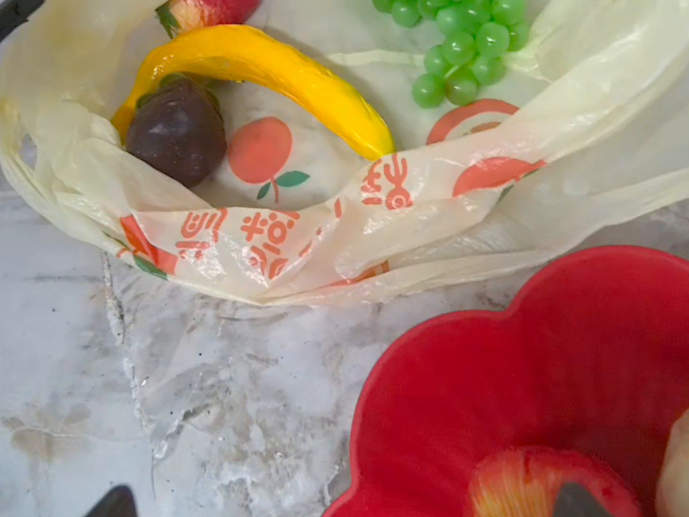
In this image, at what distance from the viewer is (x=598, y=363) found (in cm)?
23.4

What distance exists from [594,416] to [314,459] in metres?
0.131

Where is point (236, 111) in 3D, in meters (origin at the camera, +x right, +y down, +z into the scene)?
(-0.072, -0.093, 0.352)

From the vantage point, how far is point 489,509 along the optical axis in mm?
184

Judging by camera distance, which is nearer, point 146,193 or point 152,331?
point 146,193

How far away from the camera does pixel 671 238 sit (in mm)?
259

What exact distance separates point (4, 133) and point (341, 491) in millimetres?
254

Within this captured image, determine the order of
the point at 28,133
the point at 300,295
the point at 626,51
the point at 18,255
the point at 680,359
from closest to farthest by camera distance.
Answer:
the point at 626,51
the point at 680,359
the point at 300,295
the point at 28,133
the point at 18,255

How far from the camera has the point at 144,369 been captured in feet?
1.012

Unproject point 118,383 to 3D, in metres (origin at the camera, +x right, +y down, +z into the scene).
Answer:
(-0.128, 0.065, 0.310)

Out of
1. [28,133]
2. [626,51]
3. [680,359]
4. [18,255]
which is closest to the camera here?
[626,51]

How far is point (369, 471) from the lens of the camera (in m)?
0.218

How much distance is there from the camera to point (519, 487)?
18.2 cm

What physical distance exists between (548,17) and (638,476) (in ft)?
0.723

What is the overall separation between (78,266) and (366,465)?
0.753 ft

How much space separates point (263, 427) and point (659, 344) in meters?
0.187

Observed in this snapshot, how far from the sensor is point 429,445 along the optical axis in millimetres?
234

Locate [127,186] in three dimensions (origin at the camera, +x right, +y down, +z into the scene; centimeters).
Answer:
(-11.4, -3.6, 27.8)

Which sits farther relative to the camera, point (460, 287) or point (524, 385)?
point (460, 287)

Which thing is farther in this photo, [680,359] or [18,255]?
[18,255]

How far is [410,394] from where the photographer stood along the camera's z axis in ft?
0.751

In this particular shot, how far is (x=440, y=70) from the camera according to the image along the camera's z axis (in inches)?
11.86

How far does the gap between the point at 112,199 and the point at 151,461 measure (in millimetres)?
130
